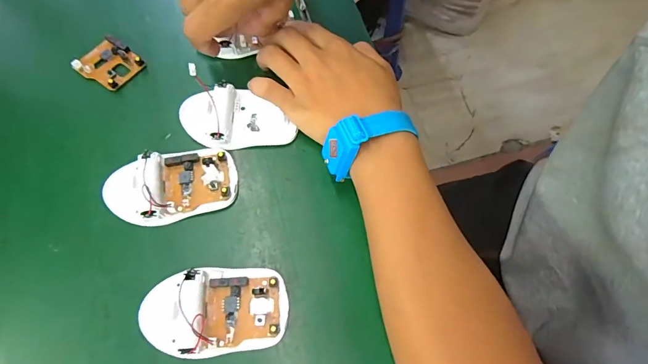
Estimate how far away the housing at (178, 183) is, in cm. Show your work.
Edge pixels: (101, 191), (238, 184)
True size ≈ 10.6 cm
Apparent size = √((238 - 101)² + (191 - 184)²) = 137 px
Focal length ≈ 370 px
Depth = focal length × true size / apparent size = 370 × 10.6 / 137 = 28.6 cm
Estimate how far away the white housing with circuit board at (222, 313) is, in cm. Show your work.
Edge pixels: (137, 319), (289, 300)
True size ≈ 10.4 cm
Apparent size = √((289 - 137)² + (319 - 300)²) = 153 px
Depth = focal length × true size / apparent size = 370 × 10.4 / 153 = 25.2 cm
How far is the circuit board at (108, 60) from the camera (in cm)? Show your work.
Edge pixels: (88, 79), (127, 46)
True size ≈ 4.7 cm
Apparent size = √((127 - 88)² + (79 - 46)²) = 51 px
Depth = focal length × true size / apparent size = 370 × 4.7 / 51 = 34.1 cm
